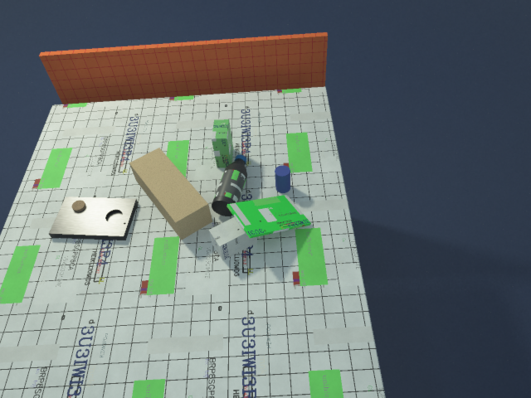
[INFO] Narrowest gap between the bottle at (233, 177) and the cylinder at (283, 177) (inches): 2.9
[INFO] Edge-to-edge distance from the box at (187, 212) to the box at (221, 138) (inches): 4.2
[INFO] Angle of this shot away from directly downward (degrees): 40
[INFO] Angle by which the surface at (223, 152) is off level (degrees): 90
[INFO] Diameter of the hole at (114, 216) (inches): 1.7
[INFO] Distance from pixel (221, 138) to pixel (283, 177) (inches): 7.4
